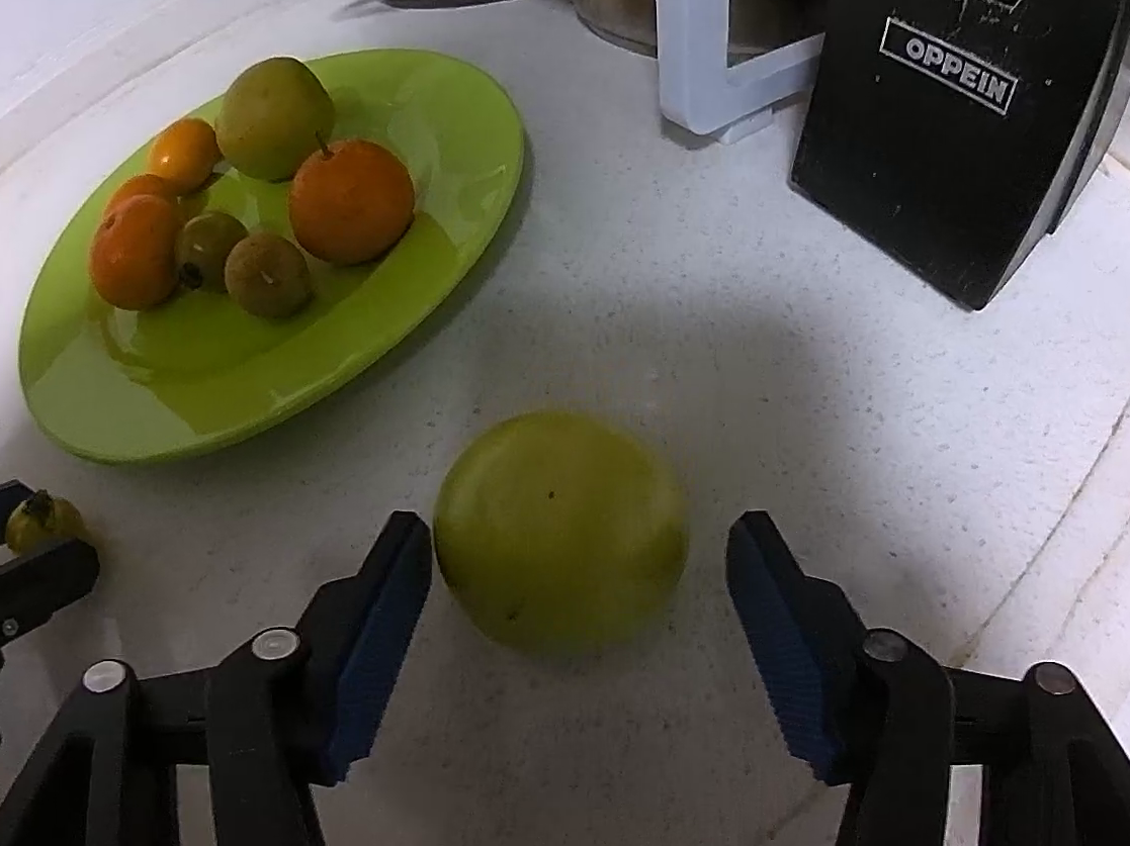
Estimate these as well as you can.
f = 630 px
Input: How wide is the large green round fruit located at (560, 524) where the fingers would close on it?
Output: 4.5 cm
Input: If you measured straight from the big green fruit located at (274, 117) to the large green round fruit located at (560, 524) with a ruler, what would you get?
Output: 18.8 cm
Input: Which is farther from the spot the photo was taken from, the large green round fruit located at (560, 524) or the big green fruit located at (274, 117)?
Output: the big green fruit
